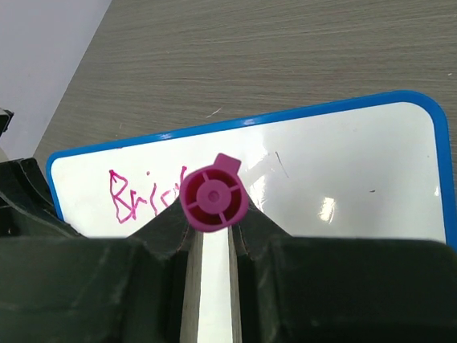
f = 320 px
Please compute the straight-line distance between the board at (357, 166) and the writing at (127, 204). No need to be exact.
17 cm.
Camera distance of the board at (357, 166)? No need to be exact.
17 cm.
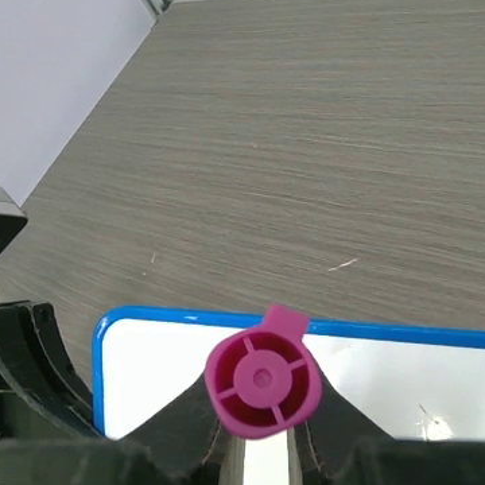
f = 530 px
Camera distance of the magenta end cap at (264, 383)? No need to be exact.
8 cm.
